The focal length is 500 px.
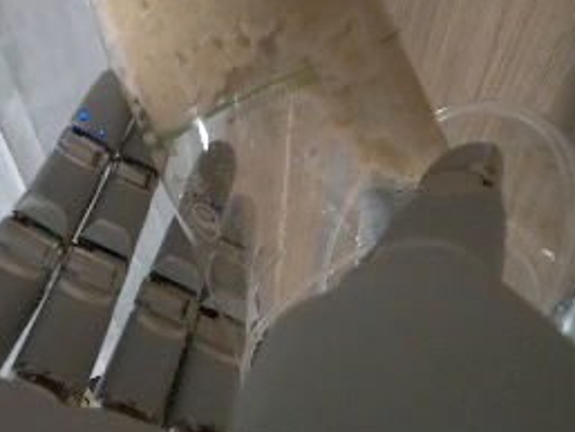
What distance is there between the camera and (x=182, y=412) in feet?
0.35

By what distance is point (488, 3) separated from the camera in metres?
0.33

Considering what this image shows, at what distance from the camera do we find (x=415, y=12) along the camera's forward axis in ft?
1.25

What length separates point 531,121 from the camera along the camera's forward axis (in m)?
0.32

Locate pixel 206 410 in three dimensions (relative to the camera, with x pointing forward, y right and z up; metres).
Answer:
(0.111, -0.018, -0.042)

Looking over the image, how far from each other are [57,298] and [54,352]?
1.1 cm

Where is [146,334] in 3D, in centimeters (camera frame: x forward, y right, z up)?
(11.0, -3.3, -2.5)

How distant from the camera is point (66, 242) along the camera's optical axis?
0.10m

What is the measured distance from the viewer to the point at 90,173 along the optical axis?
0.11 m

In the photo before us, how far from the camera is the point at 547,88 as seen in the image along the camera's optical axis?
0.31 m

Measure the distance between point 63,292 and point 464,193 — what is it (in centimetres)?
8.5

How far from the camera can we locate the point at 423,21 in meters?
0.38

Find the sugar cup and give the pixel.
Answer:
[260, 25]
